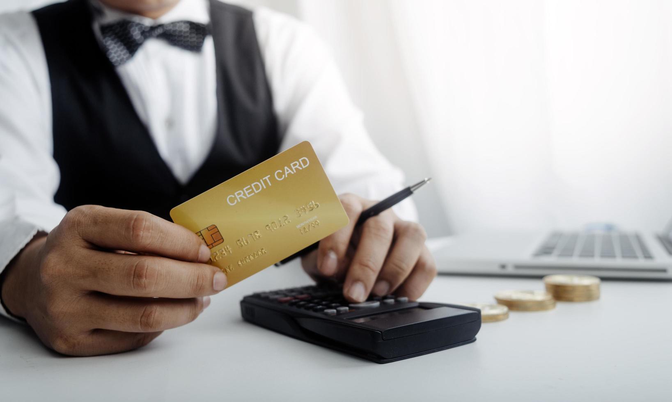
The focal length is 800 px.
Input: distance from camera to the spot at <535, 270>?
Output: 26.5 inches.
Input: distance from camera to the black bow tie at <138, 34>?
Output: 33.7 inches.
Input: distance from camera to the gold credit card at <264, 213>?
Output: 18.1 inches.
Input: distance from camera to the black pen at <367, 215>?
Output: 21.7 inches.
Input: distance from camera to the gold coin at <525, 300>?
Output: 21.4 inches.
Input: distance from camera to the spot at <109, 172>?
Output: 33.5 inches.
